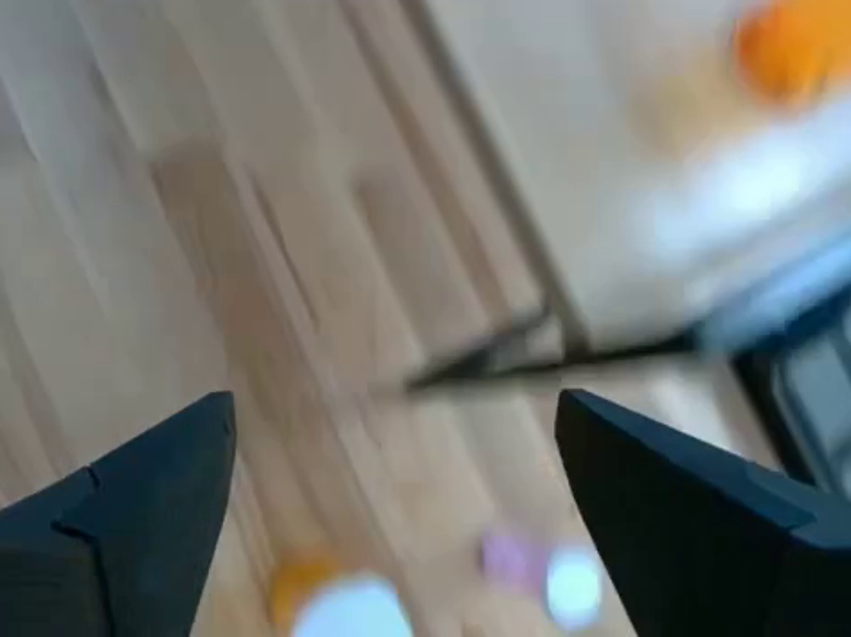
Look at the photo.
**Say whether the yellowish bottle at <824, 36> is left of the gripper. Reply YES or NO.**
NO

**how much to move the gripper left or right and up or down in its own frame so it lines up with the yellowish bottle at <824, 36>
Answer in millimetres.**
Right by 142 millimetres, then up by 74 millimetres.

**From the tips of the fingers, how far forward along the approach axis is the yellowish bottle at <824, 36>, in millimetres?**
Approx. 108 millimetres.

